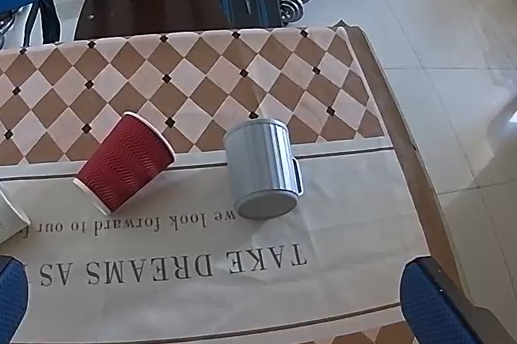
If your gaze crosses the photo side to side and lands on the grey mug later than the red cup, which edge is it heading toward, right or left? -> right
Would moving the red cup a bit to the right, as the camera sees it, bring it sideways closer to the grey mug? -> yes
